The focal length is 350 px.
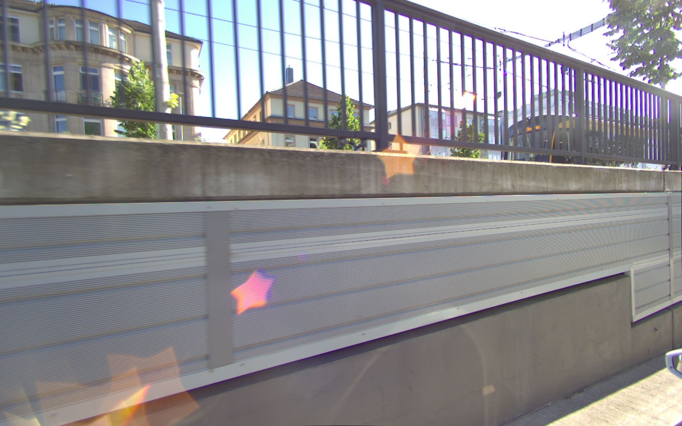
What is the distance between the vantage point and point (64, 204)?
44.5 inches

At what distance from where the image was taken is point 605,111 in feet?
12.6

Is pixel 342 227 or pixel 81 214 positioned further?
pixel 342 227

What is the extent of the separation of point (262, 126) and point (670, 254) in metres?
4.98

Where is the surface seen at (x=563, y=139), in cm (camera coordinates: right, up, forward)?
(211, 70, 335)

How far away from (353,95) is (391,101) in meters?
0.30

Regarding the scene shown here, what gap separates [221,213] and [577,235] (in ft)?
9.97

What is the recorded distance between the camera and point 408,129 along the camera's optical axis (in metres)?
2.27

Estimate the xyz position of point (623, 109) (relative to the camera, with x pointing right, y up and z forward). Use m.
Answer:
(3.20, 1.16, 4.00)

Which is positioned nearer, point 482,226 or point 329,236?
point 329,236

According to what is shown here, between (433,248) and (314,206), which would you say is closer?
(314,206)

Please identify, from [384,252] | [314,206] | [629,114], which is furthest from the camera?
[629,114]

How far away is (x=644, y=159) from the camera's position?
4368mm

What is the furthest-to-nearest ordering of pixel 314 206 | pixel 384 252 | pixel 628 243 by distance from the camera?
pixel 628 243 → pixel 384 252 → pixel 314 206

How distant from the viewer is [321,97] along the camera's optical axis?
2050 mm

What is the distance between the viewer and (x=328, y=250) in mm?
1830

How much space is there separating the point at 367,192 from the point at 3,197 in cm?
152

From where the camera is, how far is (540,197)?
2.80 metres

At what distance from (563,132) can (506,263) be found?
1.62 m

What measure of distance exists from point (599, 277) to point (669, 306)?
1.72 meters

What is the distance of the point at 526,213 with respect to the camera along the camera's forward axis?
271 cm

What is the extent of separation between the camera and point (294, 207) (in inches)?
67.3

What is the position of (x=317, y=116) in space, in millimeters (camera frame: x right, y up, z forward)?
(-151, 551, 2019)
